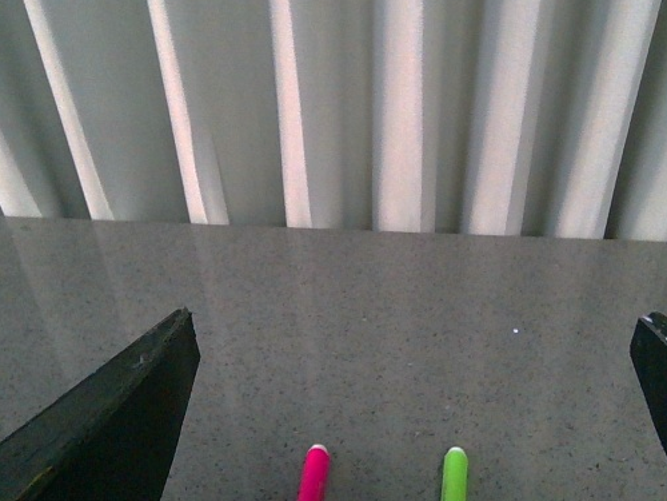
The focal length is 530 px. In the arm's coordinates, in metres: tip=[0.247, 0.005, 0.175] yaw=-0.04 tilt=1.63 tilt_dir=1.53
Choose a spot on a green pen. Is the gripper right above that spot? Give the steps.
Green pen: pixel (455, 474)
Where the gripper would land: below the image
Error right in the image ≈ 0.048 m
Error up in the image ≈ 0.158 m
Image right, in the arm's axes = (cos(yaw), sin(yaw)) = (cos(-0.04), sin(-0.04)) = (0.999, -0.040)
Image up, in the arm's axes = (-sin(yaw), cos(yaw)) = (0.040, 0.999)
Move = error right · image right + error up · image up = 0.048 · (0.999, -0.040) + 0.158 · (0.040, 0.999) = (0.054, 0.156) m
New position = tip + move = (0.247, 0.005) + (0.054, 0.156) = (0.301, 0.161) m
Distance to move = √(0.054² + 0.156²) = 0.165 m
Lined up (within 0.02 m)? 0.165 ≥ 0.02, so no
